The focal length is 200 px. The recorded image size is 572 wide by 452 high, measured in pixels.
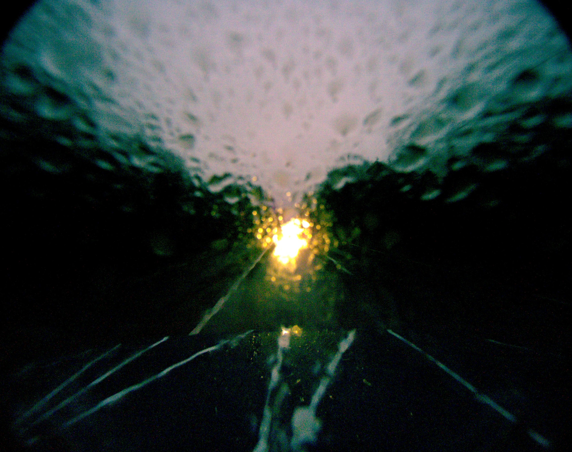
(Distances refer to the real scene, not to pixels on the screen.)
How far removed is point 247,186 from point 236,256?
45.9 metres

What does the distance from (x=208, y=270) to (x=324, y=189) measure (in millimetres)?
52237

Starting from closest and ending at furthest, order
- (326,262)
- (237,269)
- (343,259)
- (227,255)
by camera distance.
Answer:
1. (237,269)
2. (326,262)
3. (343,259)
4. (227,255)

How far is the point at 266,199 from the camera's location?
6653 cm

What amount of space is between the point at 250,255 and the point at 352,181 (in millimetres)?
36078

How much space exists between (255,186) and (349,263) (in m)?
48.7

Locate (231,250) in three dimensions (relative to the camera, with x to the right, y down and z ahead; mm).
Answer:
(-4502, 1788, 16211)

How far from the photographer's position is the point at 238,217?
36200 mm

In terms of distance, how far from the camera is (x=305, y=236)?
41.5 m

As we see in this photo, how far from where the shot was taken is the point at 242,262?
1008 centimetres

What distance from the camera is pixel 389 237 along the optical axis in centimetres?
2054

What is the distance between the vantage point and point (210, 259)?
11.8m

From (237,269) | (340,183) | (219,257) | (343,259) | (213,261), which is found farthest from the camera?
(340,183)

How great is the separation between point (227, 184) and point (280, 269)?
27.7 meters

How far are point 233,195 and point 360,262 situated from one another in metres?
29.7

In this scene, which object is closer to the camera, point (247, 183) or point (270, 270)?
point (270, 270)

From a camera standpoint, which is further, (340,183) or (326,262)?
(340,183)

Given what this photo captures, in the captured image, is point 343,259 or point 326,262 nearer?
point 326,262

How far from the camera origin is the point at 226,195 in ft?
93.4

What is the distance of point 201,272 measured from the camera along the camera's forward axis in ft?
27.4

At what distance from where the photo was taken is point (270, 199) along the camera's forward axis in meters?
78.7

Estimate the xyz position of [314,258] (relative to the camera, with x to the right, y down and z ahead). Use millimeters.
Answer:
(1392, 1543, 10215)

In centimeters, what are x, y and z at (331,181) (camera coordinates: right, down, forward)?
(1209, -1262, 5462)
